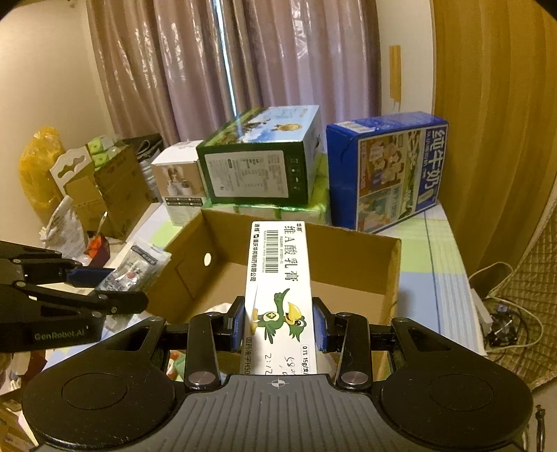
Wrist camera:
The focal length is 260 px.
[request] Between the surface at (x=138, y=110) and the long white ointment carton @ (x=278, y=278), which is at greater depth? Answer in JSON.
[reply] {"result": "surface at (x=138, y=110)"}
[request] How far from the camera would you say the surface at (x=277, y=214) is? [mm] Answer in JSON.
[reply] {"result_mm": 499}
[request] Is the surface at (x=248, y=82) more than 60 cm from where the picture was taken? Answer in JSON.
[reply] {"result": true}
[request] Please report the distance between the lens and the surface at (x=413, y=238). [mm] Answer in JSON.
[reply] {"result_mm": 513}
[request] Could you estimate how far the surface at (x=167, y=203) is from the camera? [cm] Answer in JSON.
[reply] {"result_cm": 60.8}
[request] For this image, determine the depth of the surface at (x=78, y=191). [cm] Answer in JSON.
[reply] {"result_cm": 100.5}
